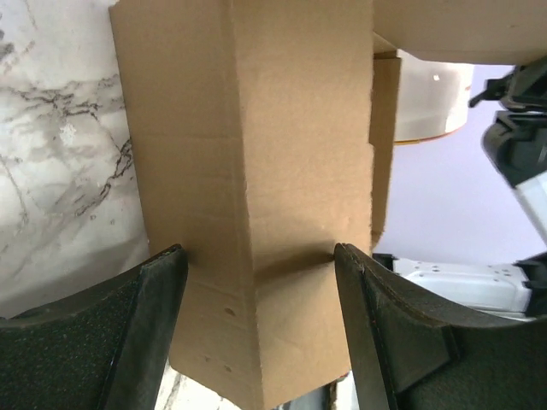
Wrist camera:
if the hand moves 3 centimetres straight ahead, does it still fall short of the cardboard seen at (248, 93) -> No.
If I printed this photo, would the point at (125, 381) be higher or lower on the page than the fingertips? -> Lower.
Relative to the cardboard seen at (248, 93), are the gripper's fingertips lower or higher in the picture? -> Lower.
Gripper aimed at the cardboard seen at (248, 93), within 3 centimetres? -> No.
